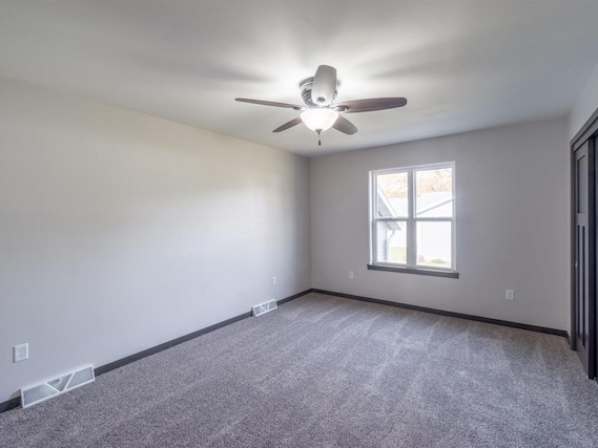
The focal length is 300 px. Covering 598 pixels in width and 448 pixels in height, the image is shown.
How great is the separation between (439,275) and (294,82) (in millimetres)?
3160

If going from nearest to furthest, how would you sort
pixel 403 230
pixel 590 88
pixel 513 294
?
pixel 590 88 → pixel 513 294 → pixel 403 230

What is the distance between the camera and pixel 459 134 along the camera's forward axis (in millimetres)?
3791

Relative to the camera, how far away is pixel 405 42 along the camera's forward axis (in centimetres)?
177

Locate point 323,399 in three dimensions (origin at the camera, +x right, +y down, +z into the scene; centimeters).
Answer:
(19, 133, 225)

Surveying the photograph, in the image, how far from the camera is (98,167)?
2726 millimetres

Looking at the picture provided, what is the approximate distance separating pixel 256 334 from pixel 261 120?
2.44 metres

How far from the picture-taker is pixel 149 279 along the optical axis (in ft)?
10.2

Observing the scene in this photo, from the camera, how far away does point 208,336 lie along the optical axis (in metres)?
3.51

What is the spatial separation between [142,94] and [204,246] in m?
1.74

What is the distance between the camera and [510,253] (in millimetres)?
3509

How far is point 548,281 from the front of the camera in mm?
3296

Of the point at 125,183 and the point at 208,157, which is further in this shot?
the point at 208,157

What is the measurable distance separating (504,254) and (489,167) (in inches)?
42.8

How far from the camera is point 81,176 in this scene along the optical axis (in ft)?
8.62

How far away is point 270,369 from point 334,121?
7.23 feet

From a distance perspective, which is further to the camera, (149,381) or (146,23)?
(149,381)

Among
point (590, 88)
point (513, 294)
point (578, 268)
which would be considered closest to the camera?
point (590, 88)

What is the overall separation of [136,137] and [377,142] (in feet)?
9.86

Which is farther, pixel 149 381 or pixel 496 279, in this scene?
pixel 496 279

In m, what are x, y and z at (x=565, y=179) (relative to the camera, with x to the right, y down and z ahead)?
(2.92, -0.48, 3.15)

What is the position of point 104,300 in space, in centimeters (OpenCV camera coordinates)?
(-178, 71, 278)

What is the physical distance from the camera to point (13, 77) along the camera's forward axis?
223 centimetres
